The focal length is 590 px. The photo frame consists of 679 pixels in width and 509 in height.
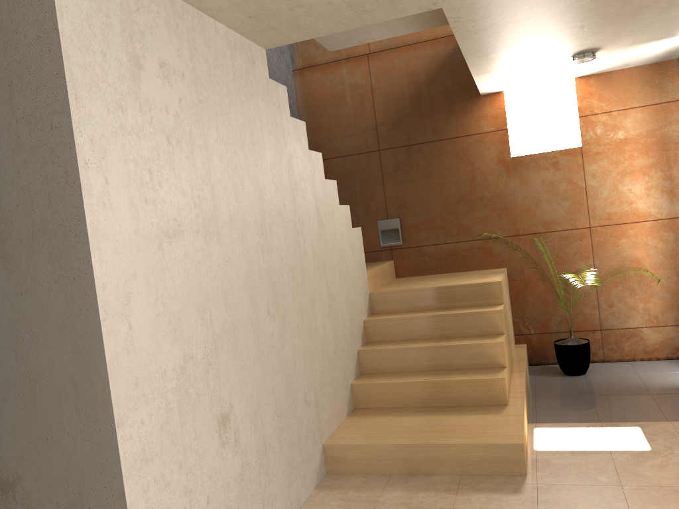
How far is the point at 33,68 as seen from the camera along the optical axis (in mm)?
1862

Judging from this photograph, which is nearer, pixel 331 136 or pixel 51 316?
pixel 51 316

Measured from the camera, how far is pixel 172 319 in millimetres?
2222

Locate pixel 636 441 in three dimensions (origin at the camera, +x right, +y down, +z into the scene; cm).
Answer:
(173, 109, 343)

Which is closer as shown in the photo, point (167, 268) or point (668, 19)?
point (167, 268)

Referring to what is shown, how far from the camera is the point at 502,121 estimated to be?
534 centimetres

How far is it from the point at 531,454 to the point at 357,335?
4.88ft

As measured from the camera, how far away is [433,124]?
5.53 metres

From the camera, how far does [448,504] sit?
295cm

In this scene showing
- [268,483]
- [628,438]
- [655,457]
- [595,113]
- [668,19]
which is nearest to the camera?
[268,483]

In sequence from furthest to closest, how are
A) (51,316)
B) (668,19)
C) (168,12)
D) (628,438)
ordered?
(668,19), (628,438), (168,12), (51,316)

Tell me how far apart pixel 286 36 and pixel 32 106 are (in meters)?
1.60

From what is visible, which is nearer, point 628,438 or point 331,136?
point 628,438

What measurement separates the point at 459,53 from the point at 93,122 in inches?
166

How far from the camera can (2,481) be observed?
2040 mm

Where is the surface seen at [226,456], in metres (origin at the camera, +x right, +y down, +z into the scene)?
(-0.48, 0.85, 2.48)

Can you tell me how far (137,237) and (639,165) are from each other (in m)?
4.46

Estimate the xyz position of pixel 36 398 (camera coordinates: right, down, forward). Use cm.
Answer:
(-101, 48, 196)

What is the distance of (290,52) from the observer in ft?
19.5

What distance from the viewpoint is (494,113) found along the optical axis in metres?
5.35

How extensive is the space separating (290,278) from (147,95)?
4.56 ft

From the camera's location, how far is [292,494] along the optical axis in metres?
3.04

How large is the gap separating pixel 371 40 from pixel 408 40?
1443 mm
